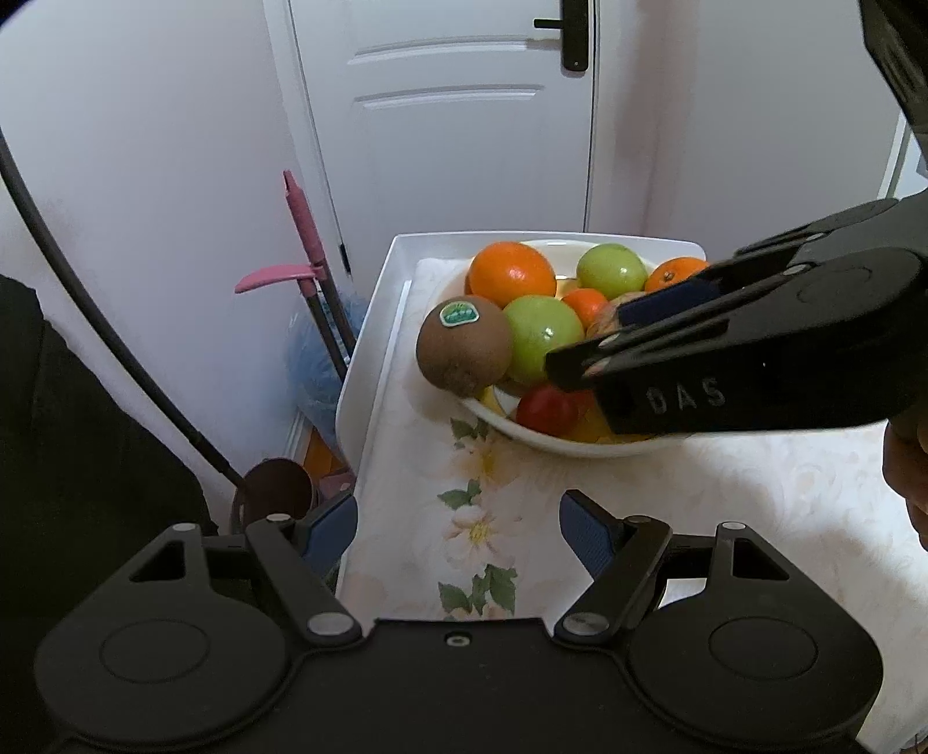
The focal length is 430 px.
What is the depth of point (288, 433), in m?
1.10
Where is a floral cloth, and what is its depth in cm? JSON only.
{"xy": [459, 537], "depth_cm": 20.9}
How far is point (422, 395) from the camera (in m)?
0.27
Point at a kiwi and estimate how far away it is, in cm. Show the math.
Pixel: (465, 336)
Edges: (422, 326), (509, 363)
Apparent size = sqrt((509 - 422)^2 + (363 - 326)^2) = 95 px
True size ≈ 4.7 cm
Depth = focal length * true size / apparent size = 430 * 4.7 / 95 = 21.3 cm
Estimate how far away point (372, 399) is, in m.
0.26
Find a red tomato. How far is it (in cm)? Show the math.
Pixel: (546, 409)
Edges: (522, 397), (575, 424)
Apparent size = sqrt((575 - 522)^2 + (424 - 397)^2) = 59 px
True size ≈ 3.1 cm
Depth = focal length * true size / apparent size = 430 * 3.1 / 59 = 22.6 cm
